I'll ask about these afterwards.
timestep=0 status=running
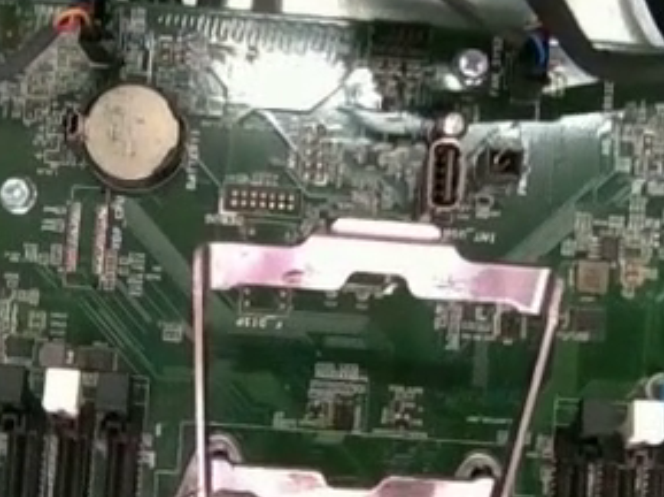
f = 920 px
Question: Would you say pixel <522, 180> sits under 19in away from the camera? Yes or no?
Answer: yes

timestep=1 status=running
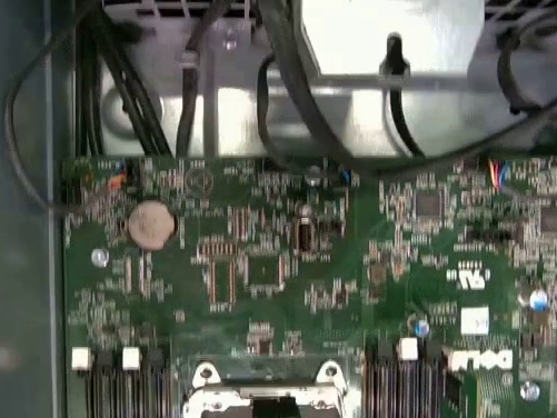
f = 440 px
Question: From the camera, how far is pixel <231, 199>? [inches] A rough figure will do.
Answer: 8in

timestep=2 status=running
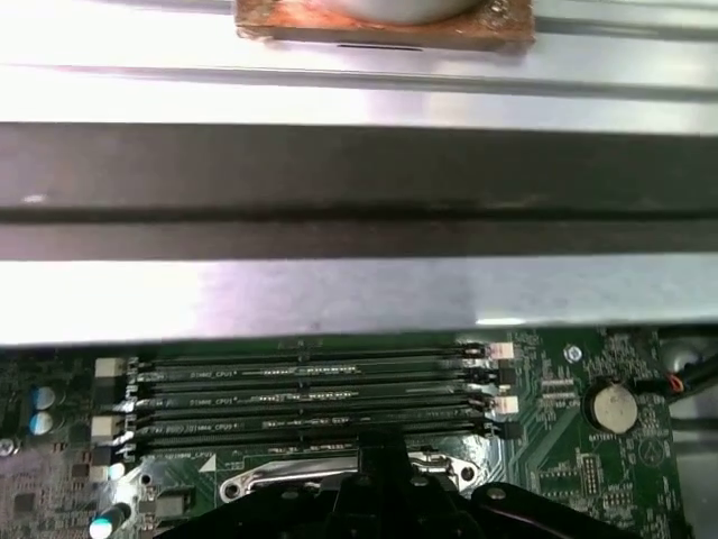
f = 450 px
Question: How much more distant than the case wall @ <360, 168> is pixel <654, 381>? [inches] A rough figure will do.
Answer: 6in

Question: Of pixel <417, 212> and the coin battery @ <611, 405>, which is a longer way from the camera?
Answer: the coin battery @ <611, 405>

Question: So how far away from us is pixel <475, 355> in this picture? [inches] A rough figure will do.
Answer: 7in

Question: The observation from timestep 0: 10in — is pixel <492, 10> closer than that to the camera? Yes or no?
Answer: yes

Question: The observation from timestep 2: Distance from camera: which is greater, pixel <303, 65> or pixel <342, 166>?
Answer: pixel <303, 65>

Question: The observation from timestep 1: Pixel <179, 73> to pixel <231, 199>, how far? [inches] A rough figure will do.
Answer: 3in

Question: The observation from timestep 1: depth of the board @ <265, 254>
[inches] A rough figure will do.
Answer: 8in

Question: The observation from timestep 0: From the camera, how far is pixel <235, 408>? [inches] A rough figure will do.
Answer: 7in

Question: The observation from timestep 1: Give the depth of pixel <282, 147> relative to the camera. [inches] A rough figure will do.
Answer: 8in

